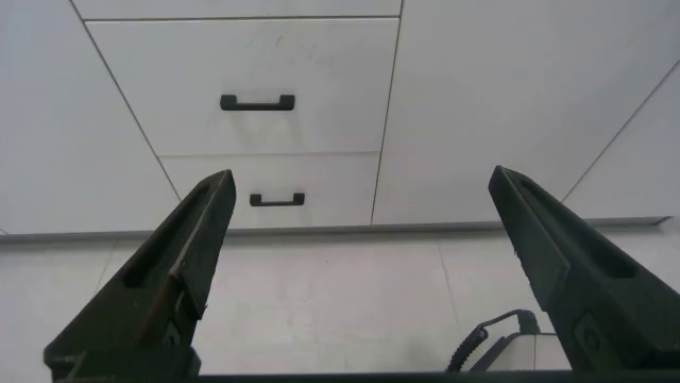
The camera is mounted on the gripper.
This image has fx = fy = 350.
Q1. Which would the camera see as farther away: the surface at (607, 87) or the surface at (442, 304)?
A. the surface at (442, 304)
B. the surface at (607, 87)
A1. A. the surface at (442, 304)

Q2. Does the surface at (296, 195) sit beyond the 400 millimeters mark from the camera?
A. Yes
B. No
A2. A. Yes

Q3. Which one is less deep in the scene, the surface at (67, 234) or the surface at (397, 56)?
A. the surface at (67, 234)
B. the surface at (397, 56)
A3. B. the surface at (397, 56)

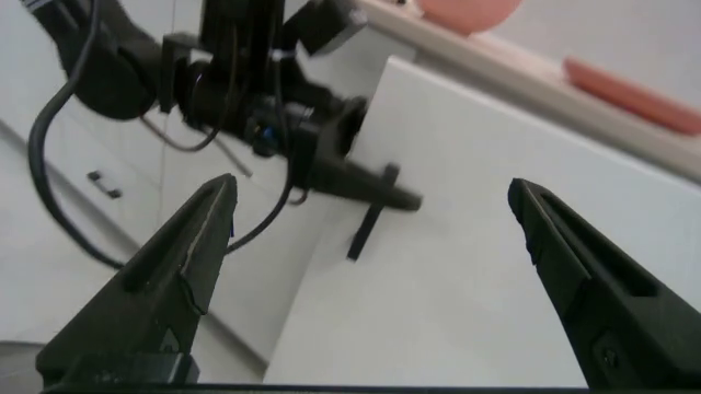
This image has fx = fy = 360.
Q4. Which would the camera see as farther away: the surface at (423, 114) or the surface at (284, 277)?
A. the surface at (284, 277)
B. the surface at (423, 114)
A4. A. the surface at (284, 277)

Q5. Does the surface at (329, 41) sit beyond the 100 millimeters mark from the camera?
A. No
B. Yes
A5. B. Yes

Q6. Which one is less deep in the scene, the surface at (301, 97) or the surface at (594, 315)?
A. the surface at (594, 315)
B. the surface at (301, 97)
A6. A. the surface at (594, 315)

